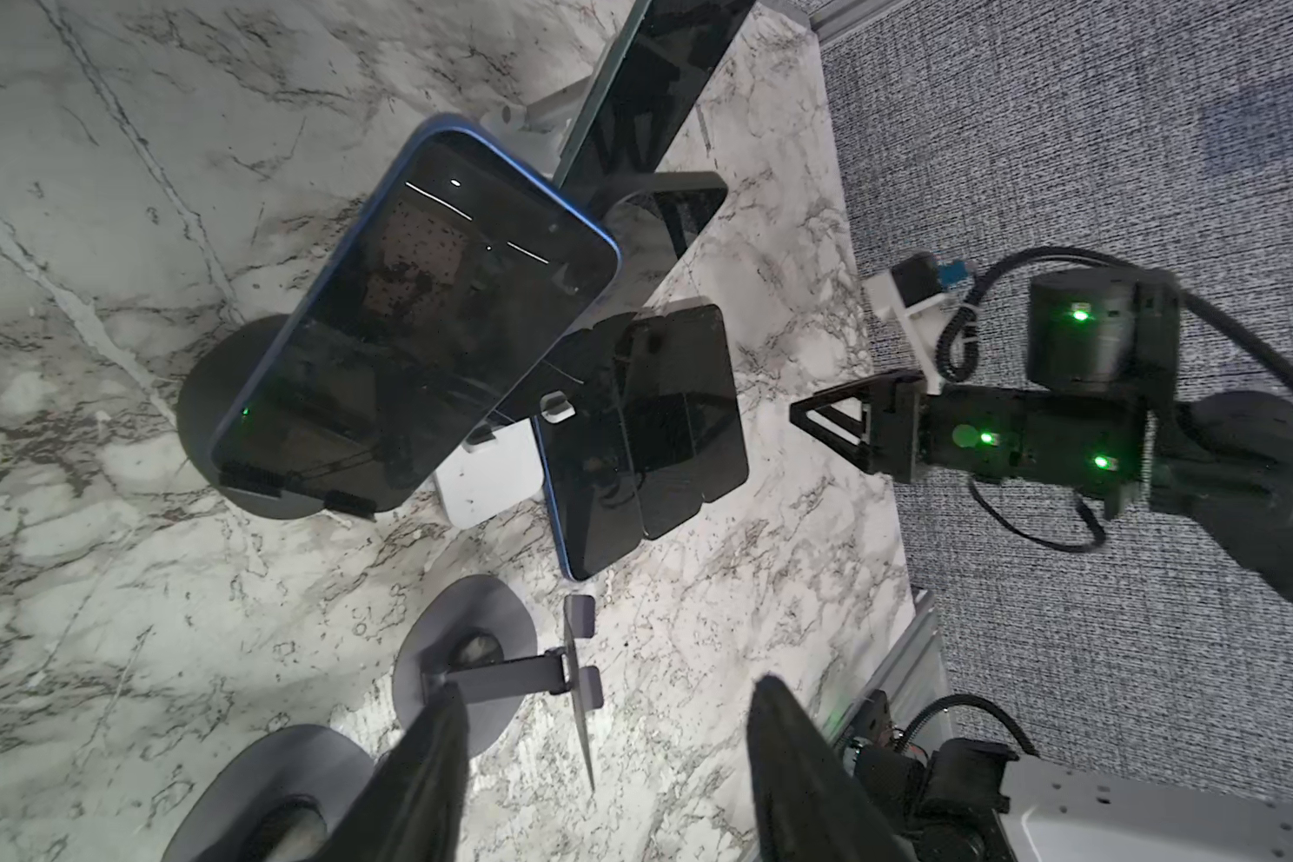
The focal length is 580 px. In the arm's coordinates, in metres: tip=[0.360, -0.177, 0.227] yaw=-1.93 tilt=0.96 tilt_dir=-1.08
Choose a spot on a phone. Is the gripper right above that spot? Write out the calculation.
Phone: pixel (469, 266)
Where the gripper would land: (243, 585)
Offset right in the image ≈ 0.013 m
Offset up in the image ≈ 0.096 m
Image right, in the arm's axes = (cos(yaw), sin(yaw)) = (cos(-1.93), sin(-1.93)) = (-0.352, -0.936)
Image up, in the arm's axes = (-sin(yaw), cos(yaw)) = (0.936, -0.352)
Move = offset right * image right + offset up * image up = 0.013 * (-0.352, -0.936) + 0.096 * (0.936, -0.352) = (0.085, -0.046) m
New position = tip + move = (0.360, -0.177) + (0.085, -0.046) = (0.445, -0.223) m
Distance to move = sqrt(0.085^2 + (-0.046)^2) = 0.097 m
Lined up (within 0.02 m)? 0.097 >= 0.02, so no
